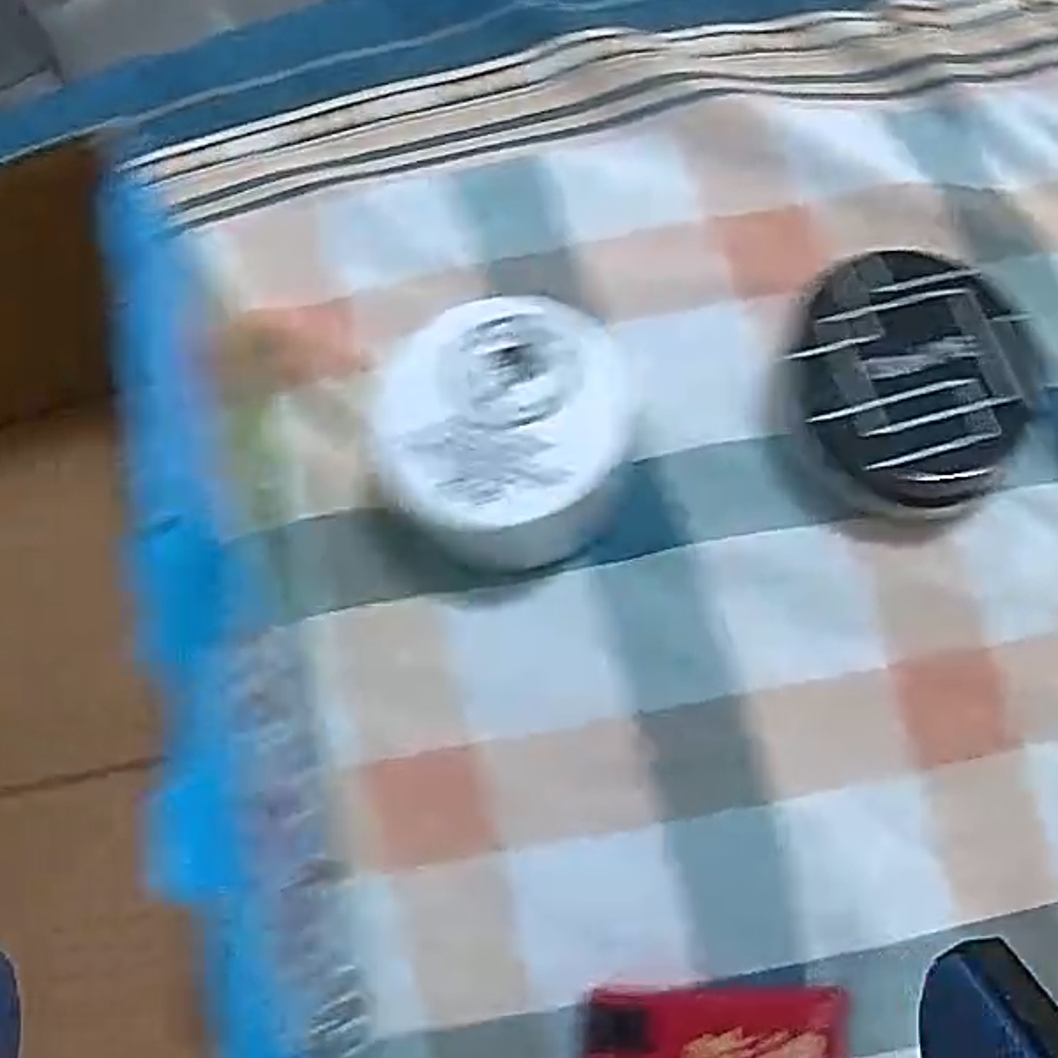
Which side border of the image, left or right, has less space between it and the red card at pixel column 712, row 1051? Right.
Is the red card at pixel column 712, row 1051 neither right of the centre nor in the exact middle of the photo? No.
